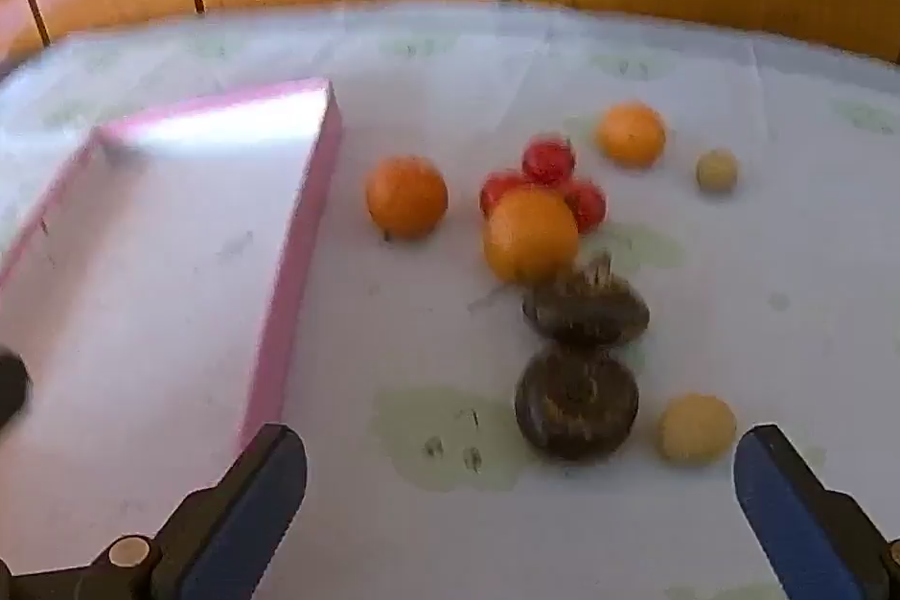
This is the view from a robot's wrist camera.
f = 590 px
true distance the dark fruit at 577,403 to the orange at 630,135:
14.8 centimeters
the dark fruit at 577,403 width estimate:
3.8 centimeters
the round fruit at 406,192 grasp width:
3.6 centimeters
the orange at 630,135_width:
3.4 centimeters
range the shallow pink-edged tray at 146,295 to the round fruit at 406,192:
13.3 centimeters
